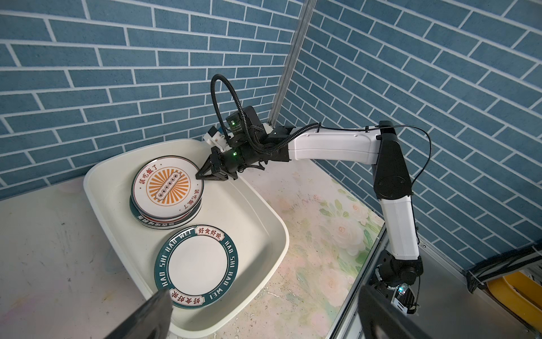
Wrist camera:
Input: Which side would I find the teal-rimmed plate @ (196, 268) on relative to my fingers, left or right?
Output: left
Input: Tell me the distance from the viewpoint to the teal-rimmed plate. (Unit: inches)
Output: 17.3
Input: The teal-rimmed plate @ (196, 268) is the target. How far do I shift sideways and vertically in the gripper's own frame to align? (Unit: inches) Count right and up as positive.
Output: (-6.0, -10.7)
